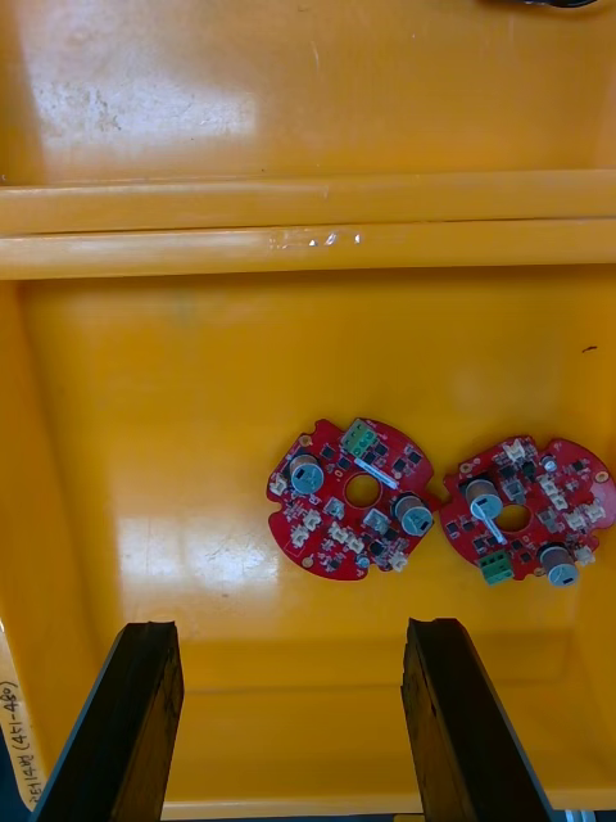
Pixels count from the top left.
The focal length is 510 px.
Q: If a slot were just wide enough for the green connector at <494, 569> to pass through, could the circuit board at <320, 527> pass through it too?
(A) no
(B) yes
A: (A)
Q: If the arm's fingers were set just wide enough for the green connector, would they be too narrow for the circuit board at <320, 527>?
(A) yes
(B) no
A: (A)
